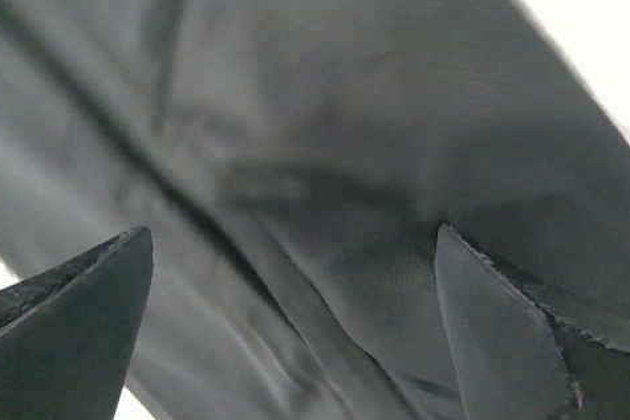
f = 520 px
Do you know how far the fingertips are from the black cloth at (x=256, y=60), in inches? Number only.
2.1
